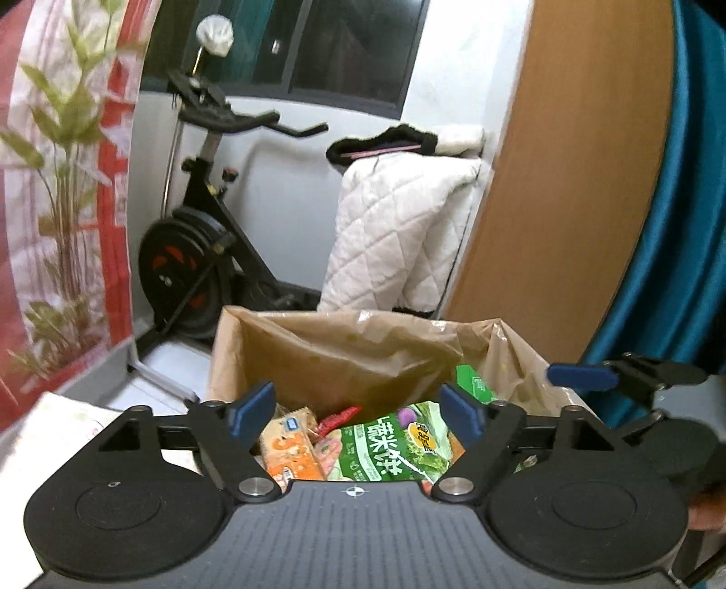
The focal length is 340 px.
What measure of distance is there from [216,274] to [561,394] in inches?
39.91

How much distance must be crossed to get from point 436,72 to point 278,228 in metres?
0.782

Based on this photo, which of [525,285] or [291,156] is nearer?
[525,285]

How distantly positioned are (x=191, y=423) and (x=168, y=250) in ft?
3.756

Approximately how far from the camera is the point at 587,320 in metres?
0.496

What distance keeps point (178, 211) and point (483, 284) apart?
938 millimetres

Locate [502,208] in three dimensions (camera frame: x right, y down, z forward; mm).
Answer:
(236, -151, 500)

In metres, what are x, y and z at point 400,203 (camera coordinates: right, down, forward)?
(0.091, -0.196, 0.659)

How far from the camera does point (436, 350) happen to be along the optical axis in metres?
0.325

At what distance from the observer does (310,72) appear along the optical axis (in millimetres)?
1028

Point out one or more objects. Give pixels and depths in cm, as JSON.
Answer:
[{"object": "brown paper bag", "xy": [344, 349], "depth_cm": 31.4}]

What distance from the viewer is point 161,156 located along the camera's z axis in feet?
3.634

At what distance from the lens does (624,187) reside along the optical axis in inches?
16.03

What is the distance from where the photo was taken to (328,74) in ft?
3.336

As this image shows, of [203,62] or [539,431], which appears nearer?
[539,431]

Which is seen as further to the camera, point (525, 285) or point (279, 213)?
point (279, 213)

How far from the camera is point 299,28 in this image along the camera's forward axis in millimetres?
961

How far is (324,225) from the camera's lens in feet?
3.829
